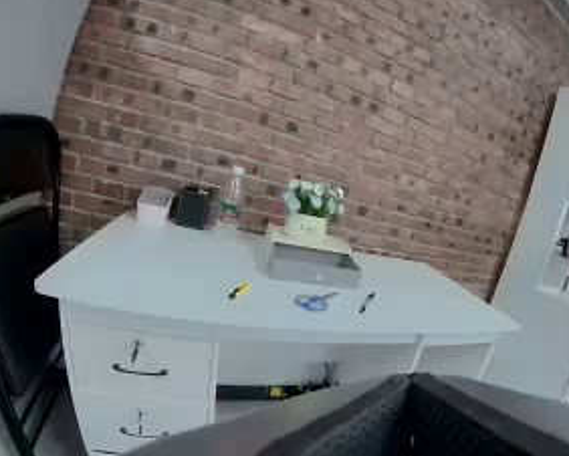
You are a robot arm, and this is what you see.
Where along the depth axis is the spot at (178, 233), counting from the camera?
97.0 cm.
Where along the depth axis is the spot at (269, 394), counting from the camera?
129.2 cm.
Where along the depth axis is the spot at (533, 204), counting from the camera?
123.4 cm.
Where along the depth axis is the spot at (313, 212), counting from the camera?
92.4 cm.
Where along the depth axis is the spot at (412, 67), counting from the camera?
108.4 cm.
